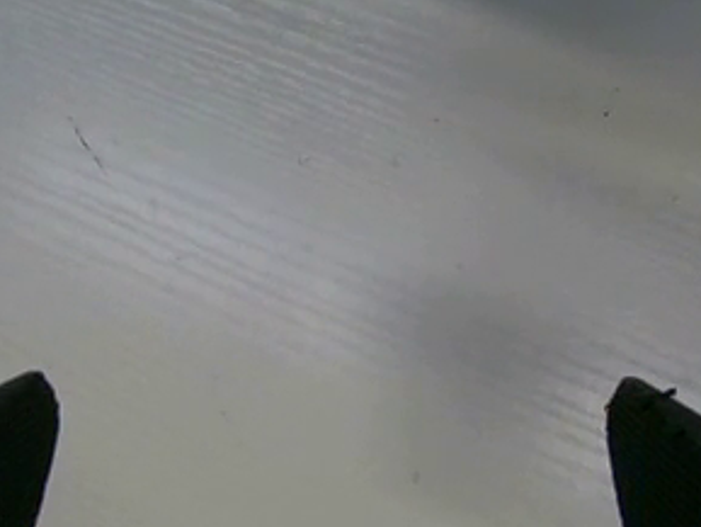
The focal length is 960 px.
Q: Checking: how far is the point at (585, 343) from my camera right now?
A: about 8.4 inches
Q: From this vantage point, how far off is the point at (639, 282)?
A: about 8.1 inches
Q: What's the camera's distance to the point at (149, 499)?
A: about 10.5 inches
